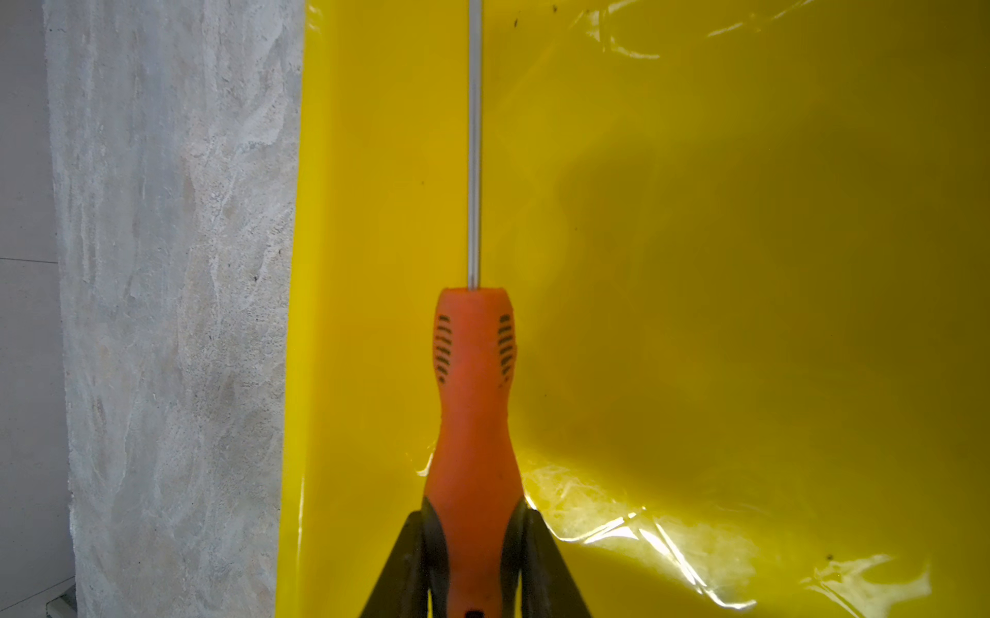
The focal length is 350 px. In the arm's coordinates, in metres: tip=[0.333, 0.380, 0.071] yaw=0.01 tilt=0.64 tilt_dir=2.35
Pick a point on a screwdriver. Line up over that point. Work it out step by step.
Screwdriver: pixel (475, 374)
Spot straight below the gripper: (477, 521)
Error right in the picture ≈ 0.004 m
Error up in the picture ≈ 0.039 m
Picture right, in the arm's axes = (cos(yaw), sin(yaw)) = (cos(0.01), sin(0.01)) = (1.000, 0.010)
Picture up, in the arm's axes = (-sin(yaw), cos(yaw)) = (-0.010, 1.000)
Move = error right * picture right + error up * picture up = 0.004 * (1.000, 0.010) + 0.039 * (-0.010, 1.000) = (0.004, 0.039) m
Target = tip + move = (0.333, 0.380) + (0.004, 0.039) = (0.337, 0.419) m
Distance to move = sqrt(0.004^2 + 0.039^2) = 0.039 m
Lined up to begin with (within 0.02 m)? 0.039 >= 0.02, so no
